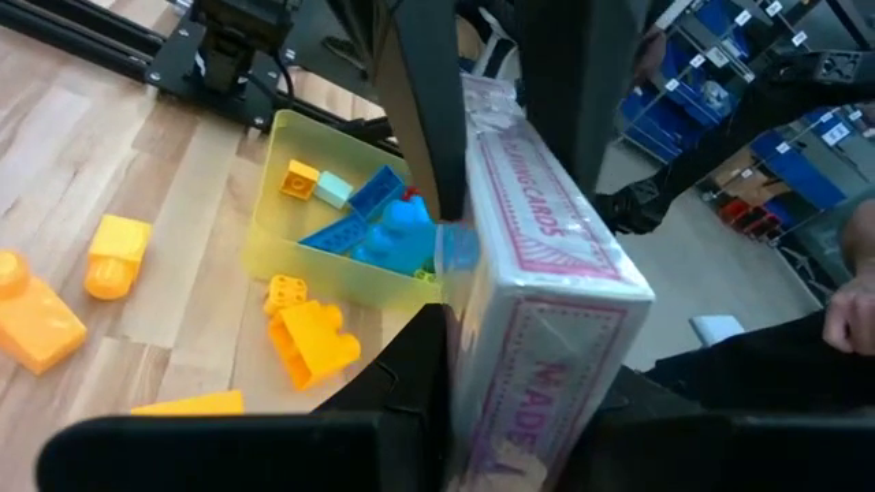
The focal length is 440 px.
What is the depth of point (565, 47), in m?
0.087
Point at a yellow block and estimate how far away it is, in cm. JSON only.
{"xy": [119, 241], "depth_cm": 32.1}
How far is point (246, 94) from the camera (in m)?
0.513
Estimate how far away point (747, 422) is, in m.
0.034
